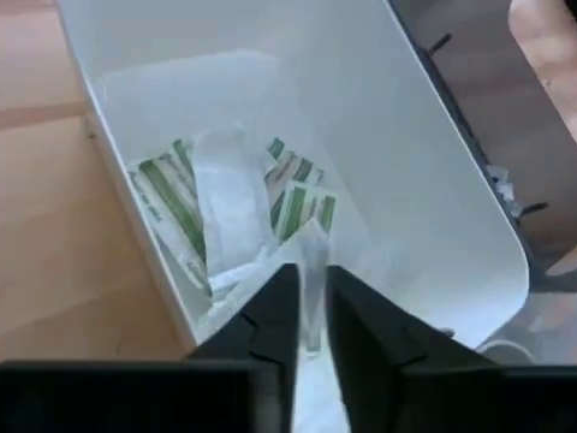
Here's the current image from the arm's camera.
The pale packet at (309, 279) stays where it is. Does the white bin at (418, 181) need to be moved left or right to reach it? -> left
The white bin at (418, 181) won't move. To reach it, does the pale packet at (309, 279) go up or down in the image? -> up
Would advancing the gripper 0.2 m along its pointing direction carry the fingertips beyond the point level with the pale packet at (309, 279)? (yes/no) -> yes
